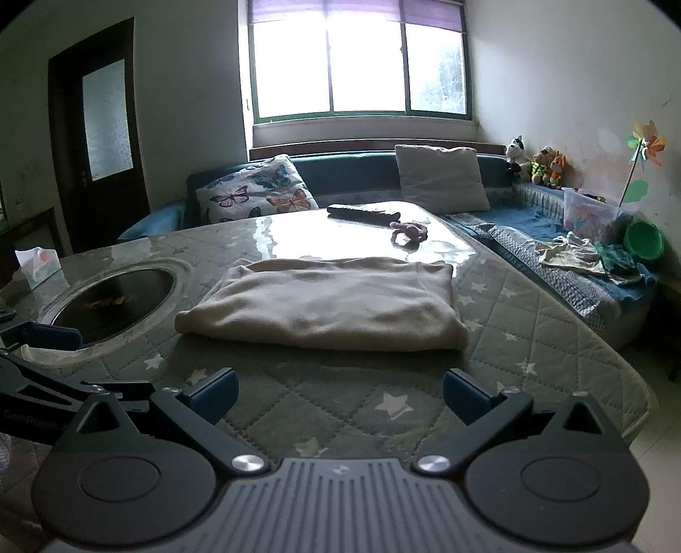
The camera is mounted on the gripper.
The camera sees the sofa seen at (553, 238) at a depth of 135.7 cm.
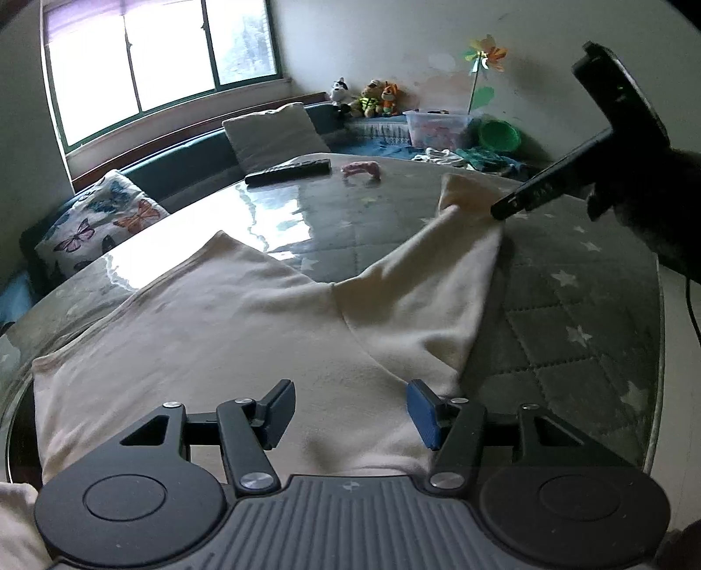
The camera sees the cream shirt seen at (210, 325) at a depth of 24.7 cm.
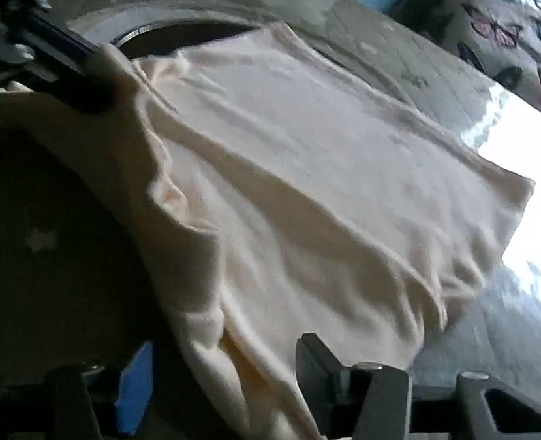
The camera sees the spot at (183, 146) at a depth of 26.7 cm.
